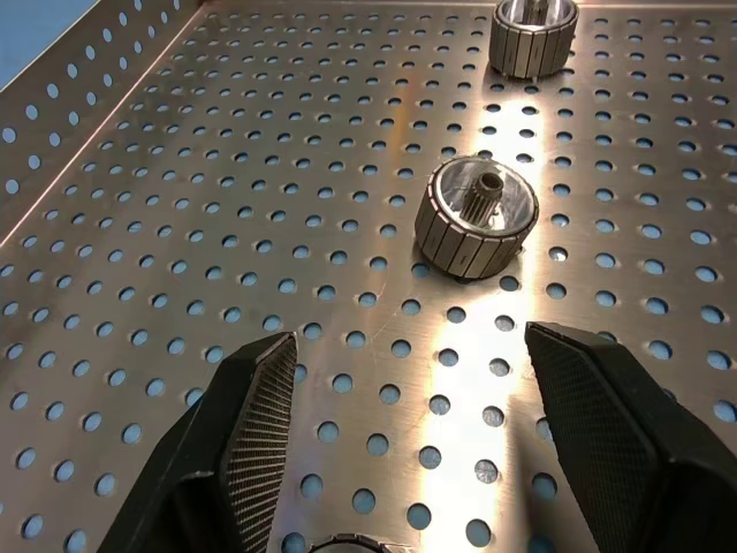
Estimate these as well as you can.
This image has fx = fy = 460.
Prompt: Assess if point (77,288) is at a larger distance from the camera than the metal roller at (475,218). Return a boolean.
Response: True

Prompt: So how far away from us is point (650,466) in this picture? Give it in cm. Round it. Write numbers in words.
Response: Six centimetres

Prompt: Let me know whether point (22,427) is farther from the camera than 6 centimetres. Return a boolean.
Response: True

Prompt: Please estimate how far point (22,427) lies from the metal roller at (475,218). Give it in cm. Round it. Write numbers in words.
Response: Sixteen centimetres

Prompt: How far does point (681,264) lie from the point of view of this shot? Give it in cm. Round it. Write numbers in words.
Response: Fifteen centimetres

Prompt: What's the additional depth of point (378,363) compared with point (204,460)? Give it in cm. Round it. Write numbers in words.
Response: Eight centimetres

